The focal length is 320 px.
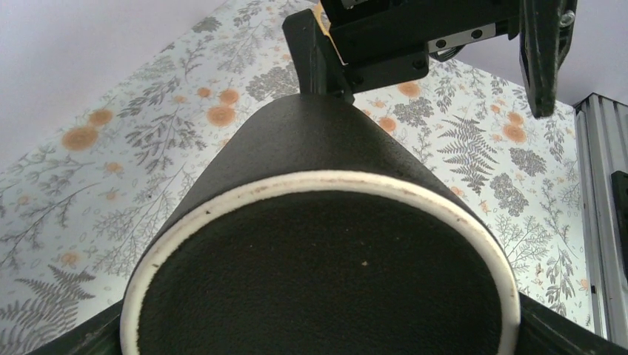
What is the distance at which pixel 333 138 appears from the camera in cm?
7.0

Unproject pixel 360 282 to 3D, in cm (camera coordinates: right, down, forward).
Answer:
(0.9, 2.1, 6.4)

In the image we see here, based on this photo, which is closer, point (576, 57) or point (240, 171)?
point (240, 171)

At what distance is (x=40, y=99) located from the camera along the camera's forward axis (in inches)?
14.83

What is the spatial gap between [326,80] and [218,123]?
31.0 centimetres

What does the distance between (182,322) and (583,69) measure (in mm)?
819

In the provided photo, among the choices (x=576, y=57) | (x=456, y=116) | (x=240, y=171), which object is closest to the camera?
(x=240, y=171)

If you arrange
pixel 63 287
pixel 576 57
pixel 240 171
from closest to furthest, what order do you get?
pixel 240 171 < pixel 63 287 < pixel 576 57

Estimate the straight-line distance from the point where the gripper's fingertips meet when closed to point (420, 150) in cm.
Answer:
43.2

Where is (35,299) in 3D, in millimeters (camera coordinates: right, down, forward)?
(-270, 119, 305)

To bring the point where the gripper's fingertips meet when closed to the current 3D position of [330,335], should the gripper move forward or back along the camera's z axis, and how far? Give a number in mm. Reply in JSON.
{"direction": "back", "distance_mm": 26}

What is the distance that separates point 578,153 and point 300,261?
2.193ft

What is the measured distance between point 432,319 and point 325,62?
143 millimetres

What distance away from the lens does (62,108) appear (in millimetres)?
406

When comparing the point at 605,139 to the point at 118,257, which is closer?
the point at 118,257

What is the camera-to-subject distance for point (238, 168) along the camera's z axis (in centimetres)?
6.0

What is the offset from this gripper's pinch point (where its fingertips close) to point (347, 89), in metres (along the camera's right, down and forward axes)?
(0.019, -0.091, 0.111)

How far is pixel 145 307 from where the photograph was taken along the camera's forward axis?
0.063 meters

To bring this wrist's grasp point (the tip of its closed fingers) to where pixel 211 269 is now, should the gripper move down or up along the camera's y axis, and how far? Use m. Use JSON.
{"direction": "up", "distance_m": 0.017}

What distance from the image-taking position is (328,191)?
0.052 metres

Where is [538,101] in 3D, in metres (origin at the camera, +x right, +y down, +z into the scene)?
(0.082, -0.028, 0.117)

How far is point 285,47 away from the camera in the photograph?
0.578 metres

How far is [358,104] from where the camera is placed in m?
0.525

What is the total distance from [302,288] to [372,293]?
14 millimetres

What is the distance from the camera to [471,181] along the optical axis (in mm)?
473

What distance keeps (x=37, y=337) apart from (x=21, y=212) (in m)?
0.140

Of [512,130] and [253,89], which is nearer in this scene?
[253,89]
